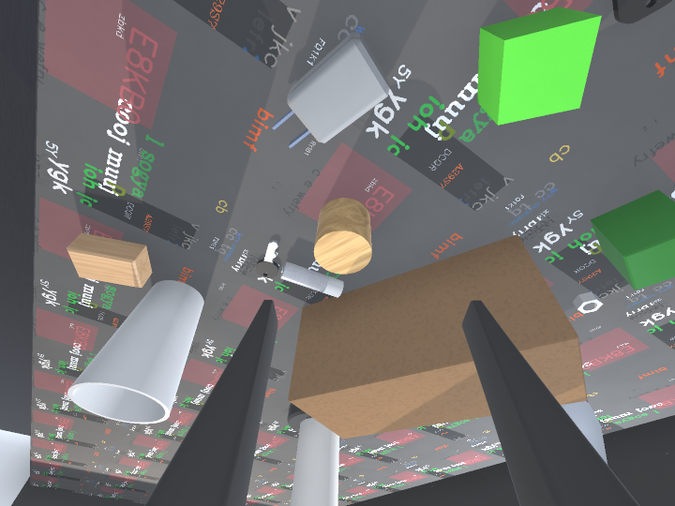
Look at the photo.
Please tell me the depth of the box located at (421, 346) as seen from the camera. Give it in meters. 0.208
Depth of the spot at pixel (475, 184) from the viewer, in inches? 8.1
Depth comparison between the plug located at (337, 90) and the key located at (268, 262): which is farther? key
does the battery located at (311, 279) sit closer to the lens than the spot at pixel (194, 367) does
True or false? true
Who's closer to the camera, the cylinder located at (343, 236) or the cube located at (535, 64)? cube
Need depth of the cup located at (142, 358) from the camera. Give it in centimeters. 22.1
